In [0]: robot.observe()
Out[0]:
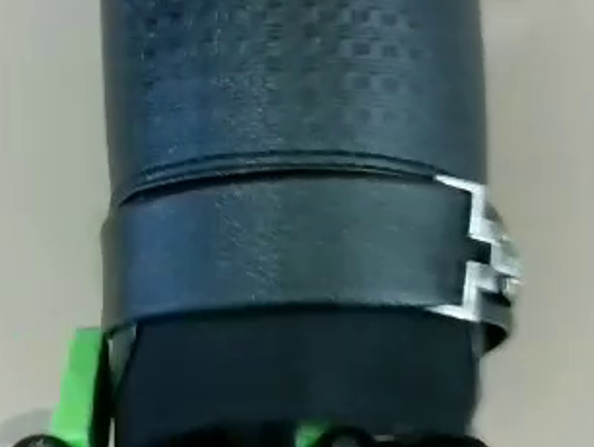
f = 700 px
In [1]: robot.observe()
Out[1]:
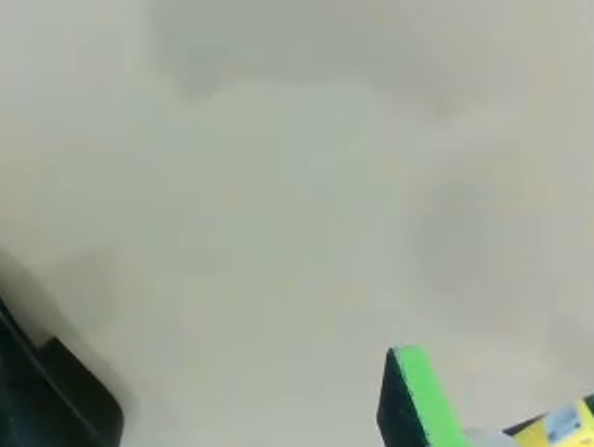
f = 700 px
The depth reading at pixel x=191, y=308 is 32 centimetres.
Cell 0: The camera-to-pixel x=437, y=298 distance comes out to 11 centimetres.
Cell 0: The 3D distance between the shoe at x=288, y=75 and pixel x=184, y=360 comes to 5 centimetres.
